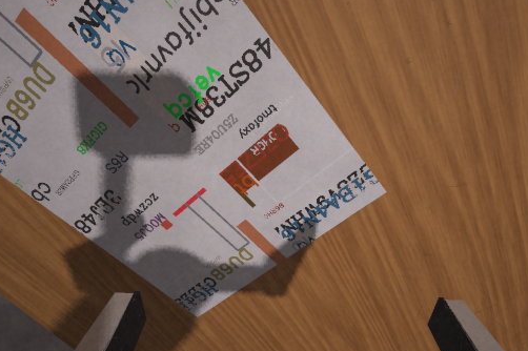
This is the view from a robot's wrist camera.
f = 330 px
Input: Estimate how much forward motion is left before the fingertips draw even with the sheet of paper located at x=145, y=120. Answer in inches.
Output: about 5.4 in
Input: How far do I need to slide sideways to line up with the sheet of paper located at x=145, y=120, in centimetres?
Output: 9.1 cm left
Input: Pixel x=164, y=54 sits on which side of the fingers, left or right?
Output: left
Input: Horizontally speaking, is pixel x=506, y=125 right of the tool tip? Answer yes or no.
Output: yes
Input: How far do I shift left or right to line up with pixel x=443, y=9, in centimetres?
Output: 9.2 cm right
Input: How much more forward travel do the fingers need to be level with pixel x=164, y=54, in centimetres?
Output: about 13.8 cm
